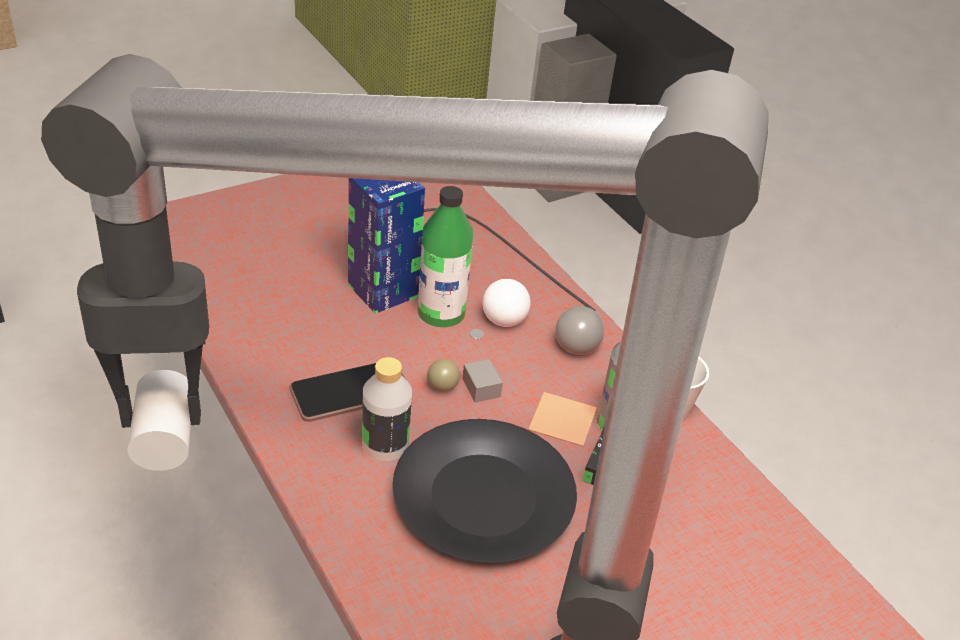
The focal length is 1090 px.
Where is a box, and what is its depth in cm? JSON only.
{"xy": [385, 241], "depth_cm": 144.2}
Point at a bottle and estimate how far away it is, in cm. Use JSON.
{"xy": [386, 412], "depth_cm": 126.0}
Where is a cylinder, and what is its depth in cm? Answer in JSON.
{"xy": [160, 421], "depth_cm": 97.7}
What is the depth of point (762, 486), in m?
1.34
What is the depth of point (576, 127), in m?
0.68
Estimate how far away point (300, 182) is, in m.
1.74
